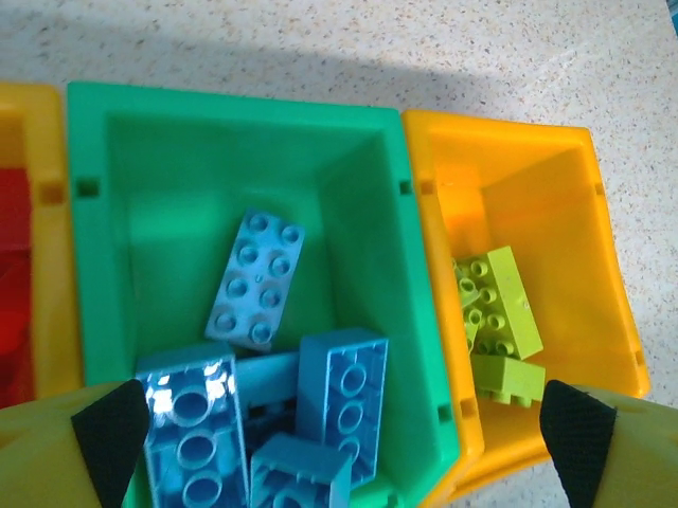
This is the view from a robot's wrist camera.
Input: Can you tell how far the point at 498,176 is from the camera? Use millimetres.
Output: It's roughly 254 mm from the lens.
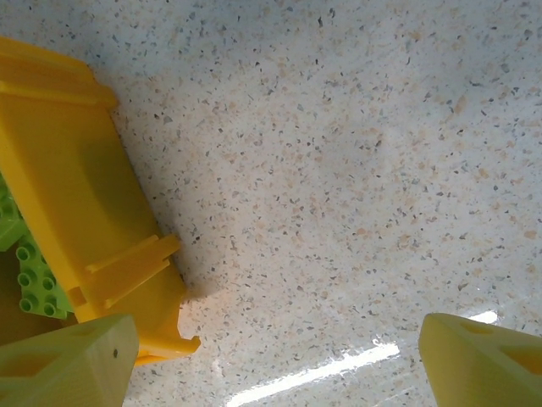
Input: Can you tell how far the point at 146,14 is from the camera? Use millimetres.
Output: It's roughly 176 mm from the lens.
